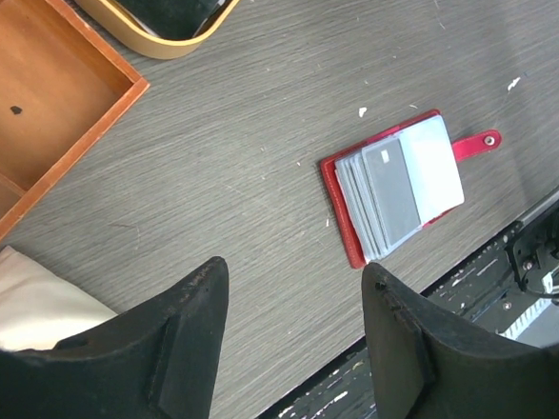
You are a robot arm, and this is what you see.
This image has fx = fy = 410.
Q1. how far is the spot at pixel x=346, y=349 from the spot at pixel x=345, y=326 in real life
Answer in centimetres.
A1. Straight line: 2.3 centimetres.

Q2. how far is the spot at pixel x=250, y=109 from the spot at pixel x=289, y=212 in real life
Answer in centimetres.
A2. Straight line: 8.8 centimetres.

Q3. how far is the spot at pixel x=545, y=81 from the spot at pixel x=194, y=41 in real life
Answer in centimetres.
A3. Straight line: 46.3 centimetres.

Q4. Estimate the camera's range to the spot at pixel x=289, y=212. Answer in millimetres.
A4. 339 millimetres or so.

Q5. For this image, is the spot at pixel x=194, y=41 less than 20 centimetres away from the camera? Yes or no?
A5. No.

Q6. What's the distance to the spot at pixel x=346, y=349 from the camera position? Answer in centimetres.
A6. 37.2 centimetres from the camera.

